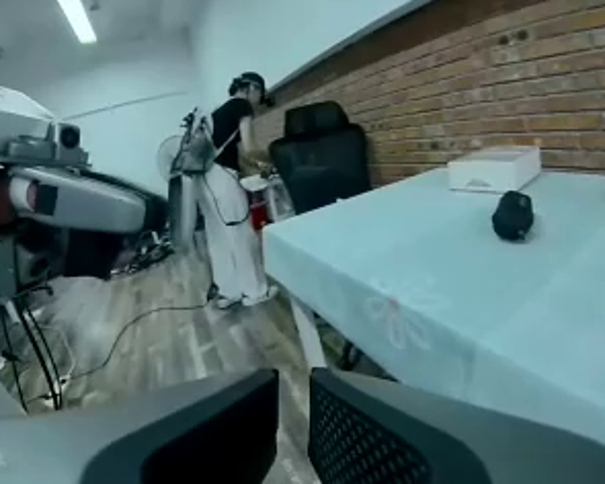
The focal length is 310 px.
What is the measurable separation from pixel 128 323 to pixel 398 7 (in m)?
2.408

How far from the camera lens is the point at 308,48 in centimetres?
157.7

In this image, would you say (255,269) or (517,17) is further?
(255,269)

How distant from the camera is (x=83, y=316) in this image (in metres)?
2.222

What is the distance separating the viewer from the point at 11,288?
183 millimetres

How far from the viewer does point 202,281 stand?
246.0 centimetres

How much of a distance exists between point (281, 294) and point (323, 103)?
3.893 ft

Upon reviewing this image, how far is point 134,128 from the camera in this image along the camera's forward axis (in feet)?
12.487

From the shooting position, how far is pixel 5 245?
0.569 ft

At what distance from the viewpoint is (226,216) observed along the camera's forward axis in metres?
1.693

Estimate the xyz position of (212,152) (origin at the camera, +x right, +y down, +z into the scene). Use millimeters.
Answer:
(-480, -473, 1566)

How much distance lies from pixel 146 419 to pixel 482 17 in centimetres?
126.6

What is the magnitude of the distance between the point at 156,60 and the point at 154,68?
0.435ft

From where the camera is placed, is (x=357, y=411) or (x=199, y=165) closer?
(x=357, y=411)

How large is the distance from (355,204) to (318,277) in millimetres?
392

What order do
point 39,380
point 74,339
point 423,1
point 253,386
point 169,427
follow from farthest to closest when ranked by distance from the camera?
point 74,339 → point 39,380 → point 423,1 → point 253,386 → point 169,427

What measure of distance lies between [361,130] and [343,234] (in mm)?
995

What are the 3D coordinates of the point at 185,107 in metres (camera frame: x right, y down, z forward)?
(-1.672, -1.915, 4.031)

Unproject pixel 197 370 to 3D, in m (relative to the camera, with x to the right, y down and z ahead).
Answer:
(-0.511, 0.637, 1.432)

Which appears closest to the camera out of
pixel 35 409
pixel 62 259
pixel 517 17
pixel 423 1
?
pixel 62 259

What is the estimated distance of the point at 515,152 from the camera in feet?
2.493

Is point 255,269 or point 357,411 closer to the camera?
point 357,411

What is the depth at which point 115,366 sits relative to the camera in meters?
1.540
